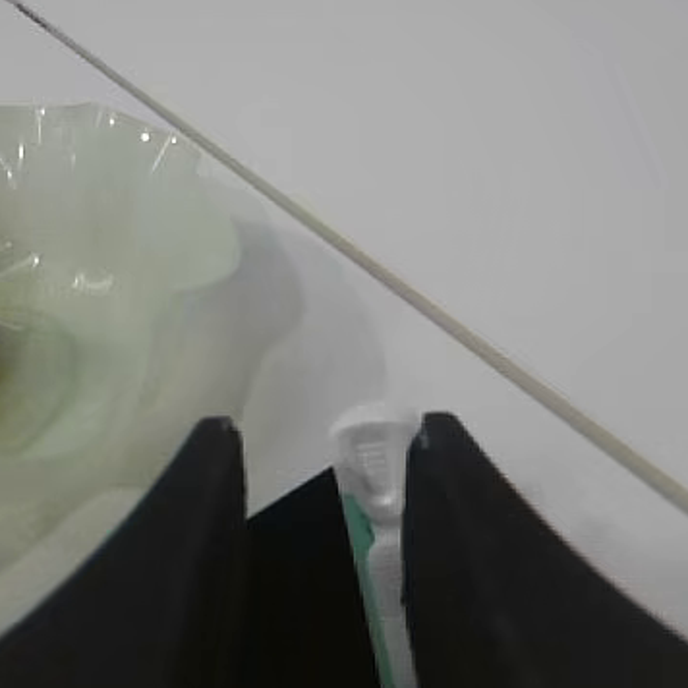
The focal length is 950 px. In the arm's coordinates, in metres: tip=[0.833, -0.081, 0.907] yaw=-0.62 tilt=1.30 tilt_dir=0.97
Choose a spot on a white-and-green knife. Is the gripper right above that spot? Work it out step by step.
White-and-green knife: at (375, 516)
Spot straight below the gripper: (344, 660)
Offset right in the picture ≈ 0.007 m
Offset up in the picture ≈ 0.013 m
Picture right, in the arm's axes = (cos(yaw), sin(yaw)) = (cos(-0.62), sin(-0.62)) = (0.814, -0.581)
Picture up, in the arm's axes = (-sin(yaw), cos(yaw)) = (0.581, 0.814)
Move = offset right × picture right + offset up × picture up = 0.007 × (0.814, -0.581) + 0.013 × (0.581, 0.814) = (0.013, 0.007) m
Goal = tip + move = (0.833, -0.081) + (0.013, 0.007) = (0.846, -0.074) m
Length of the move = √(0.013² + 0.007²) = 0.015 m
Lined up (within 0.02 m)? 0.015 < 0.02, so yes
